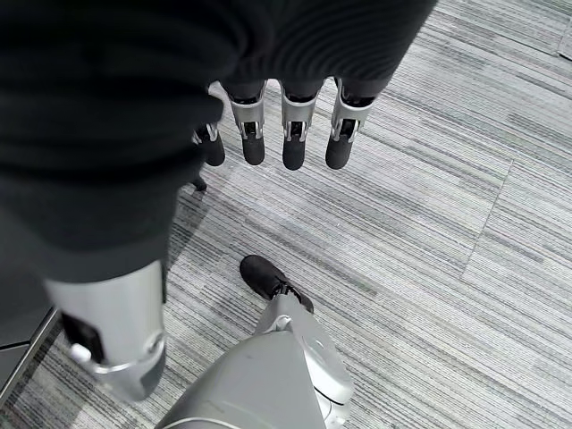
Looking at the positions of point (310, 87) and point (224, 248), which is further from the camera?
point (224, 248)

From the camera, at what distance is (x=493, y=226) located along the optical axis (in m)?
0.585

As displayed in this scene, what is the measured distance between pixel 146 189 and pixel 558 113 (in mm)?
901

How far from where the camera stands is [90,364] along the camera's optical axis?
82mm

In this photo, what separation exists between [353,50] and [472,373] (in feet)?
2.152

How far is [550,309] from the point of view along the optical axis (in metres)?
0.539

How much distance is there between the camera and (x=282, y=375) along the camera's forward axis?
193 mm

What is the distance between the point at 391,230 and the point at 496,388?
34.3 centimetres

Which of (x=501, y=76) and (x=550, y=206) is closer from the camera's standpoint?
(x=550, y=206)

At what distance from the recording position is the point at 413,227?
60.1 cm

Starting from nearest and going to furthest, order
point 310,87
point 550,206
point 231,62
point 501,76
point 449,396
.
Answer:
point 231,62
point 310,87
point 449,396
point 550,206
point 501,76

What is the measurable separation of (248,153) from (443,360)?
0.573 metres

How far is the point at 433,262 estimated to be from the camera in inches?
22.86

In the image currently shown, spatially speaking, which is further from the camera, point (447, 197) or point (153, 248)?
point (447, 197)

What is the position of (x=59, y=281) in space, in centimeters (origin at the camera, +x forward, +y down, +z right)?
(6.8, 1.3, -5.1)

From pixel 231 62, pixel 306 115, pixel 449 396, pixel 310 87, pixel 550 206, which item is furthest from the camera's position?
pixel 550 206

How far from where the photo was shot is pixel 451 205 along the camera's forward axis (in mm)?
603

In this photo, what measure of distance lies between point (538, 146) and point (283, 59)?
796 millimetres

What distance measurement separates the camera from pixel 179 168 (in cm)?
7.0

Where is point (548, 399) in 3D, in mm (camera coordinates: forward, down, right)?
(507, 314, 502)

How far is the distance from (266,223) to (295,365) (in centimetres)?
43.5

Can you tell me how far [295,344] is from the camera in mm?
256

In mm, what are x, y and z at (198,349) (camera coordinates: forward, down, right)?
(587, 252, -154)
